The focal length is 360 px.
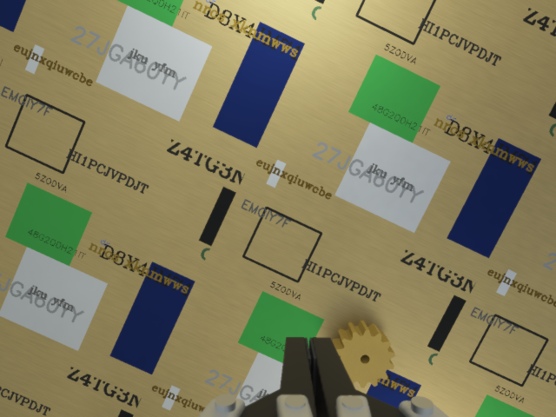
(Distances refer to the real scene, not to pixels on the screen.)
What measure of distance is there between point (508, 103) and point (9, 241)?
38.6 centimetres

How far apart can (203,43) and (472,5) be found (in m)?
0.195

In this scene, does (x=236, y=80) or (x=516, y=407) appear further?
(x=516, y=407)

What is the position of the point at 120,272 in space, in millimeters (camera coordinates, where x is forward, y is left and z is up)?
(277, 120, -49)

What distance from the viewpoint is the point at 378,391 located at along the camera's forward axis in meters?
0.284

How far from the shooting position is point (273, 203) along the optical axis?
0.272 meters

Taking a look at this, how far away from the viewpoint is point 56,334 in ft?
0.923

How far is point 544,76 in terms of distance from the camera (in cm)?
26.4

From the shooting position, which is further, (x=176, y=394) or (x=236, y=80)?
(x=176, y=394)

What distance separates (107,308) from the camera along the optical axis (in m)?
0.279

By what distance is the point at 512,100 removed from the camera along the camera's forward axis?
0.870 ft

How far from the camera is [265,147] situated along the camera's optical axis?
0.269m

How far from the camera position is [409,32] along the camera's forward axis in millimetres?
261

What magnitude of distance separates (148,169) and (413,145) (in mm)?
197

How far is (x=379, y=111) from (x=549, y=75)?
4.95 inches

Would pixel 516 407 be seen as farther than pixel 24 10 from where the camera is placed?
Yes

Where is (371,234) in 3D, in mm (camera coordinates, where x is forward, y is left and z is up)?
(274, -71, -20)
